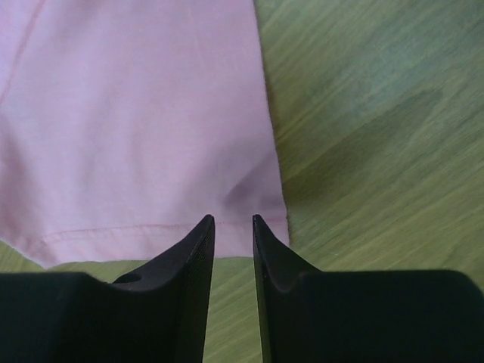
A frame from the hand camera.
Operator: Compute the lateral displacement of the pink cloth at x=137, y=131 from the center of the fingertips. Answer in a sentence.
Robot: I need to move sideways to line up with the pink cloth at x=137, y=131, and the move is 4.8 centimetres to the left.
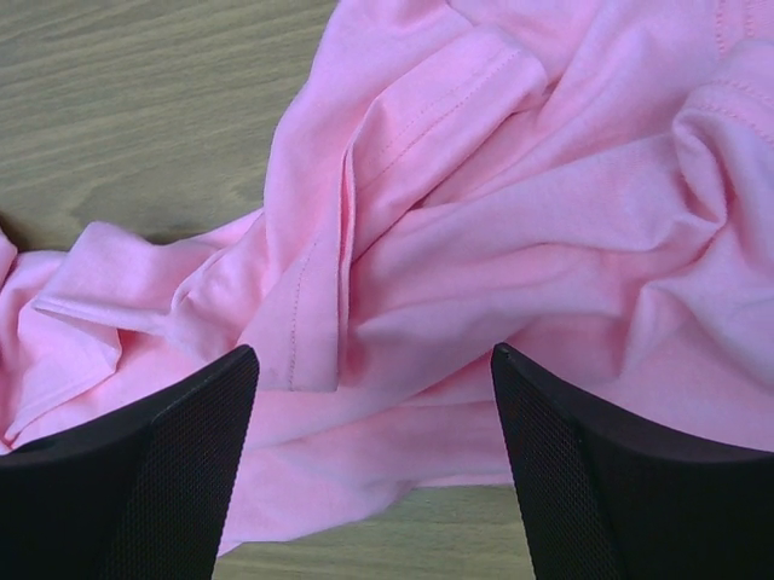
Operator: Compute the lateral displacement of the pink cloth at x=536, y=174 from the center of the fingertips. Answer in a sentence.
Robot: I need to move sideways to line up with the pink cloth at x=536, y=174, and the move is 5.7 centimetres to the right.
